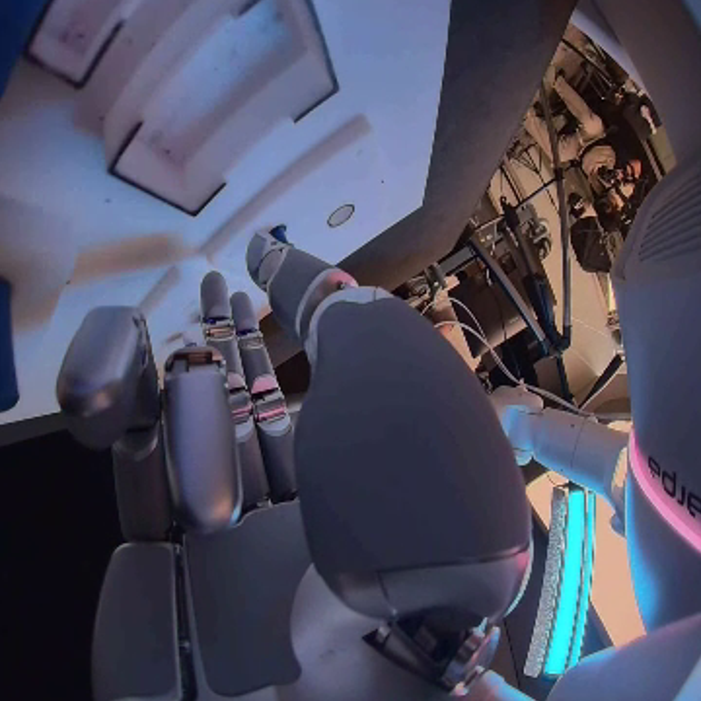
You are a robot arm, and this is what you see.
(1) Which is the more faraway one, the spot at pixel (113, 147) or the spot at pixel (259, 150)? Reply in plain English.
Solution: It's the spot at pixel (259, 150).
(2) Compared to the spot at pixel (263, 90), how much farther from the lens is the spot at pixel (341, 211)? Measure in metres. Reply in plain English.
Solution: Estimated 0.119 m.
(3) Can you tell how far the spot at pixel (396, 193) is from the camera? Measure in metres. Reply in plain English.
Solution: It's 0.218 m away.
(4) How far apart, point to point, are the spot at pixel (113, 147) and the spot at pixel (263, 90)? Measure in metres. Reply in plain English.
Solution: My estimate is 0.054 m.
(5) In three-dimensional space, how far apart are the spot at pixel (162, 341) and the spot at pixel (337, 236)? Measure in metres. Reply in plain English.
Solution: My estimate is 0.175 m.
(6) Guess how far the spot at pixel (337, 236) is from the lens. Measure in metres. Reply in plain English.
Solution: Roughly 0.222 m.
